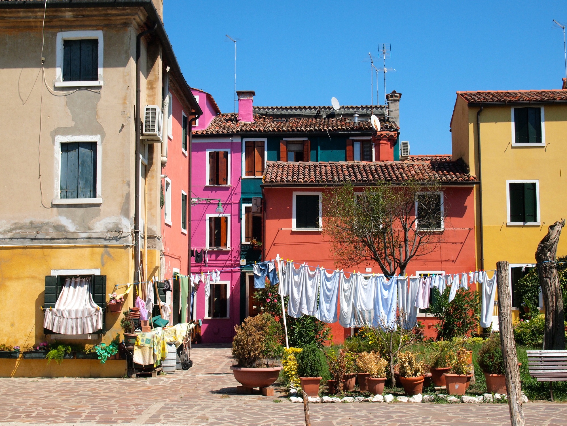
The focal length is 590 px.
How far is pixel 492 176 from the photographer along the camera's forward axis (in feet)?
76.8

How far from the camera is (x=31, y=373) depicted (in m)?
14.4

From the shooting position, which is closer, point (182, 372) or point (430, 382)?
point (430, 382)

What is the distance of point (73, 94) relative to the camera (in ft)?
49.5

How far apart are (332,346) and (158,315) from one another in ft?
17.2

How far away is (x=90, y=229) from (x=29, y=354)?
3288 millimetres

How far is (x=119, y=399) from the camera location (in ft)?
37.4

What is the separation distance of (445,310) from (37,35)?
15.3m

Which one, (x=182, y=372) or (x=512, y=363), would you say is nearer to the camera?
(x=512, y=363)

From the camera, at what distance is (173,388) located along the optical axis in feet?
41.8

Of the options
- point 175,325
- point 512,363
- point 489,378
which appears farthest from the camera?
point 175,325

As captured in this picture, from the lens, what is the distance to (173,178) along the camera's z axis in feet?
65.2

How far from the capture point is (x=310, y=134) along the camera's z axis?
2736 cm

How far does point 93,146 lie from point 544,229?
1702cm

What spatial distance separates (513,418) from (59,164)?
12.0 m

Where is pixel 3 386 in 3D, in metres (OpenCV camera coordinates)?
(-6.17, 3.81, 12.99)

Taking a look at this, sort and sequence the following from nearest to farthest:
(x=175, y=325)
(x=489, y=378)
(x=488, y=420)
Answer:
(x=488, y=420) < (x=489, y=378) < (x=175, y=325)

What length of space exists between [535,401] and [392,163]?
576 inches

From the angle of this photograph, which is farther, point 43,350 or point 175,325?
point 175,325

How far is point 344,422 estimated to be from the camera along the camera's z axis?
9.40 metres

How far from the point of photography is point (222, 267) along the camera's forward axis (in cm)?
2675

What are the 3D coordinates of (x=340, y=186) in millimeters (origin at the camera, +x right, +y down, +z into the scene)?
(2173, -1018, 22641)

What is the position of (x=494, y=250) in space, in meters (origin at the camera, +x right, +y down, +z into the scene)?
(8.19, 1.45, 22.84)
